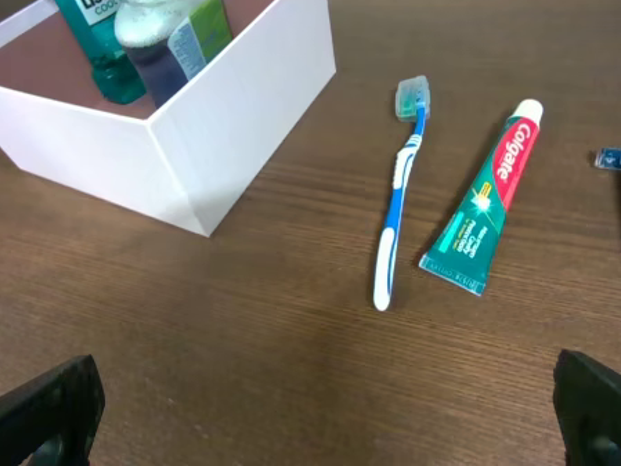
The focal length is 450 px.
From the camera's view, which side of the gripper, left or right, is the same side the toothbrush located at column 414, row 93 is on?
Right.
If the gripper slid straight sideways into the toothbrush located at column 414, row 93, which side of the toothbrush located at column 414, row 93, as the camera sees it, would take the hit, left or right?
Left.
